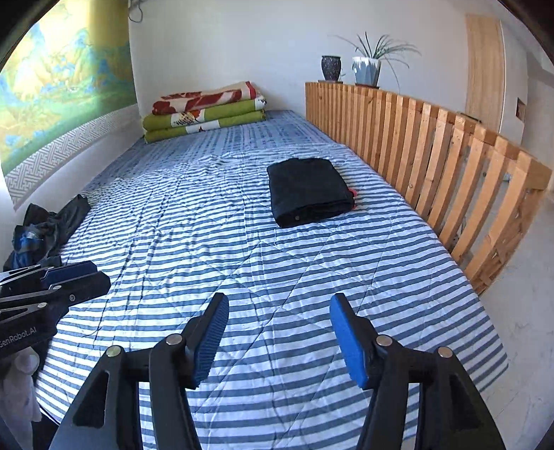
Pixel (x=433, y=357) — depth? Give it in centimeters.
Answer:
Estimated at 5.4 centimeters.
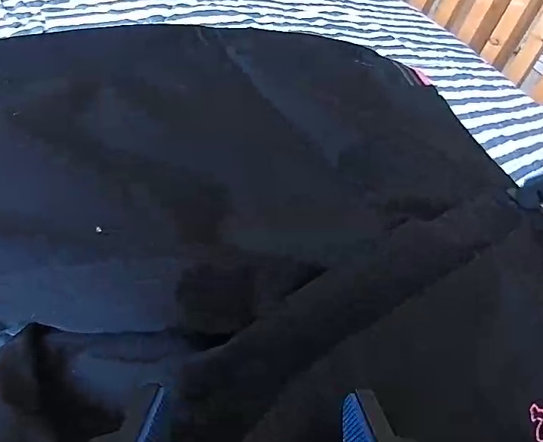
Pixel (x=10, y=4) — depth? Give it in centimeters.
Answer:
Estimated at 30.7 centimeters.
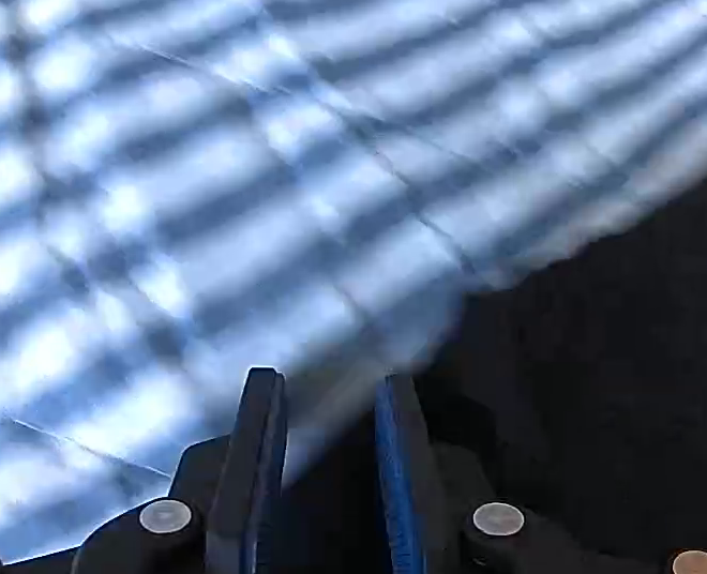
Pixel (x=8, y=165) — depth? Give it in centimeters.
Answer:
Estimated at 12.5 centimeters.
